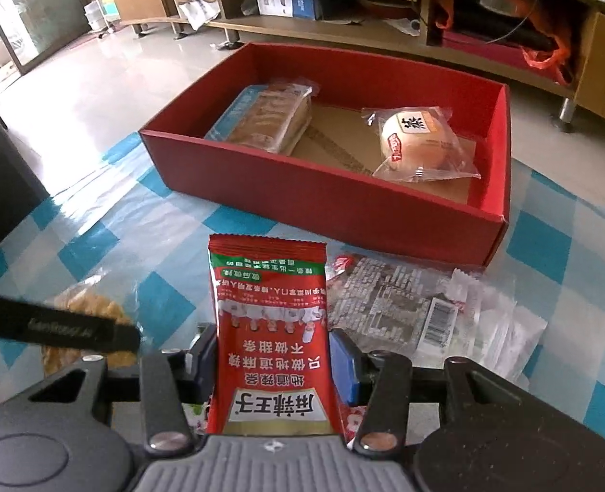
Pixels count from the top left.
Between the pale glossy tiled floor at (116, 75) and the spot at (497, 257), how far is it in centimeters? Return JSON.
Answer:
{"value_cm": 153.0}
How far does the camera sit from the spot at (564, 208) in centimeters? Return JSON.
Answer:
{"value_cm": 26.5}
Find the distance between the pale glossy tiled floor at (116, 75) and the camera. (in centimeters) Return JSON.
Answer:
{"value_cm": 123.3}
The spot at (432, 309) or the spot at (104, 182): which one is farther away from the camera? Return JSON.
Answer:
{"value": "spot at (104, 182)"}
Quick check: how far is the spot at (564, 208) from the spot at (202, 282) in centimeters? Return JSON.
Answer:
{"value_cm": 32.2}
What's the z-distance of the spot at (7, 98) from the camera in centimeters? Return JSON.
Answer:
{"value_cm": 157.9}
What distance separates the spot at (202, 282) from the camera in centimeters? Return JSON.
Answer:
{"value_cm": 25.5}
